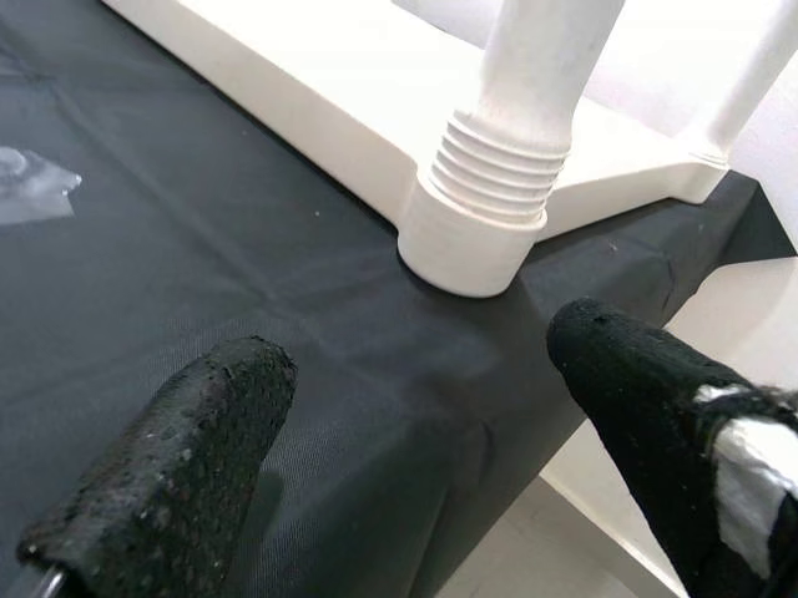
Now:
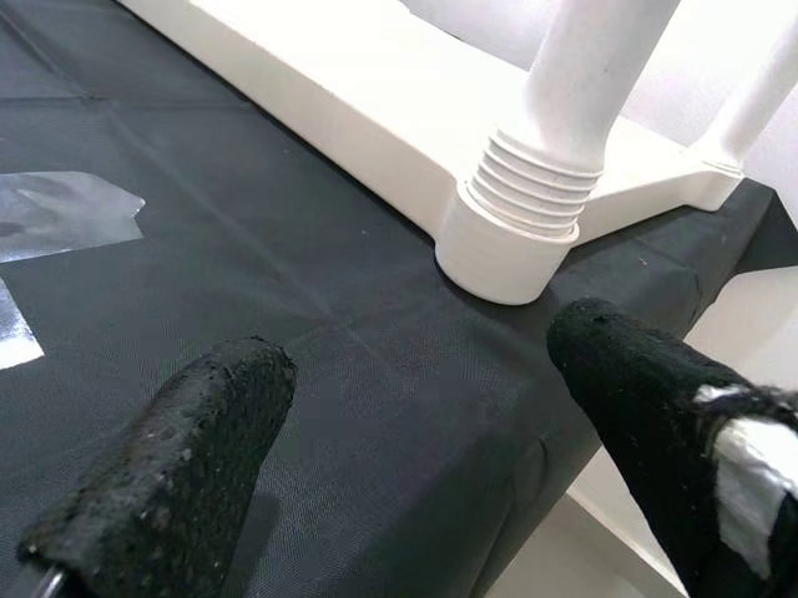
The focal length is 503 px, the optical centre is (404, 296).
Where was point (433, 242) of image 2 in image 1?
[395, 231]
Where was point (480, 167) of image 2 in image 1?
[439, 152]
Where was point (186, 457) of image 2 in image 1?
on the gripper
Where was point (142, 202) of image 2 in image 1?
[78, 179]
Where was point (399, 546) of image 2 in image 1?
[333, 557]
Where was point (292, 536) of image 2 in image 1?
hidden
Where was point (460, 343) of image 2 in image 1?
[419, 335]
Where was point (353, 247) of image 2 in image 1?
[311, 233]
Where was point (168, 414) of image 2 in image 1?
on the gripper
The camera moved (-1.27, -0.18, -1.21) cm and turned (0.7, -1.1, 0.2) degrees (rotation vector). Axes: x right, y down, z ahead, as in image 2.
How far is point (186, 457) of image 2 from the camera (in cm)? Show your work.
In image 1: it moves with the camera, so can't triangulate
Estimated depth ≈ 6.2 cm
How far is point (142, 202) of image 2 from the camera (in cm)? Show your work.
In image 1: (78, 179)
Lens distortion: small
With the camera's turn undone = (78, 179) rotated by (-0.7, 1.1, -0.2) degrees = (92, 188)
Disparity in x = 92 - 142 = -50 px
Pixels from centre = 92 - 404 = -312 px
Depth = (focal length × move right - pixels from centre × move ahead) / disparity = (503 × (-1.27) - (-312) × (-1.21)) / (-50) = (-638.81 - 377.52) / (-50) = -1016.33 / (-50) = 20.3 cm
